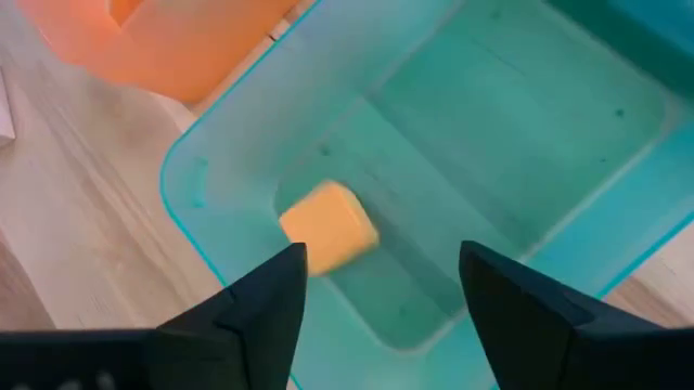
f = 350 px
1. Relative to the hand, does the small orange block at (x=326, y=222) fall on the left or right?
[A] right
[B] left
[B]
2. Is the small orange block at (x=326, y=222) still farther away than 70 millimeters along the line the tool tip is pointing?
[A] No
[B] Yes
[A]
